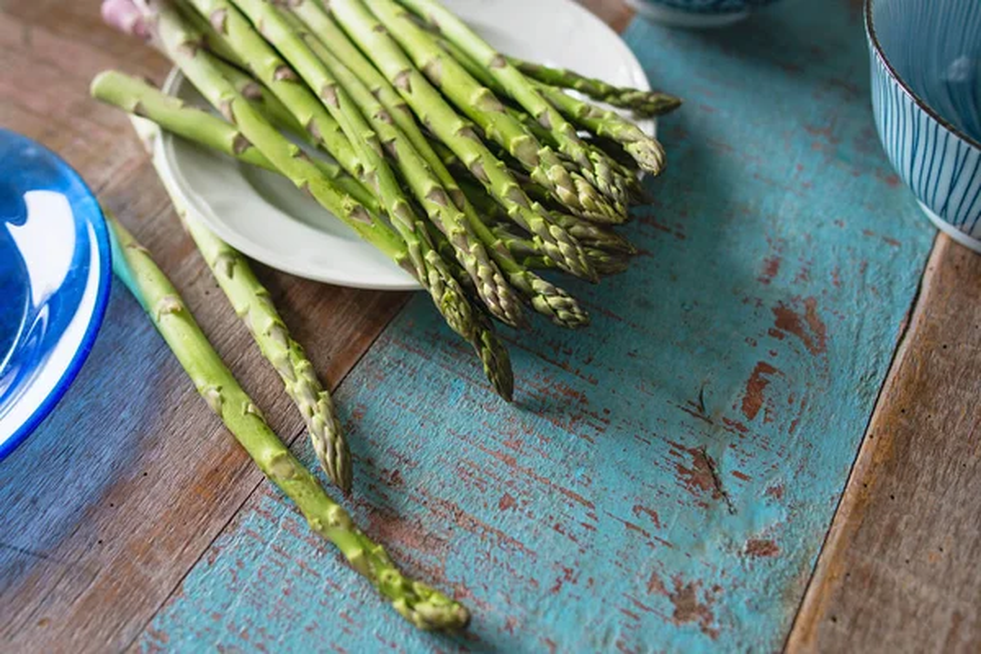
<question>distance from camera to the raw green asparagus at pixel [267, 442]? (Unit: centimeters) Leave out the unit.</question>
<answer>44.4</answer>
